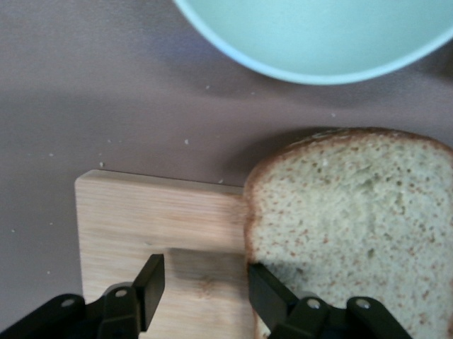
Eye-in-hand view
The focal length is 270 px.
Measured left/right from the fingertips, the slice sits 6.8 cm right.
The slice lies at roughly 12.8 cm from the camera.
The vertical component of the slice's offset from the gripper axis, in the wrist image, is 4.1 cm up.
